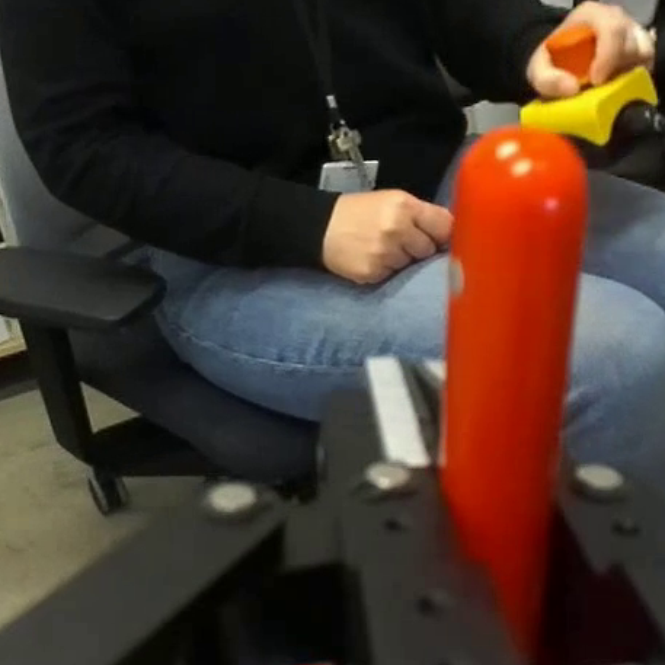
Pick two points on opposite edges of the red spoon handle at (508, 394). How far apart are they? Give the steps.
True size ≈ 1.3 cm
Edge pixels: (443, 390), (565, 398)
Apparent size = √((565 − 443)² + (398 − 390)²) = 122 px
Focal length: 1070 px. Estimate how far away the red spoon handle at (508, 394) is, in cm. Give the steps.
Depth = focal length × true size ÷ apparent size = 1070 × 1.3 ÷ 122 = 11.4 cm
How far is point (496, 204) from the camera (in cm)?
10.3
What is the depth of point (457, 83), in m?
1.03
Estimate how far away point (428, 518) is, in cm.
11.8
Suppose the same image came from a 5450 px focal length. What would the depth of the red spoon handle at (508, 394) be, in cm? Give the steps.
Depth = focal length × true size ÷ apparent size = 5450 × 1.3 ÷ 122 = 58.1 cm
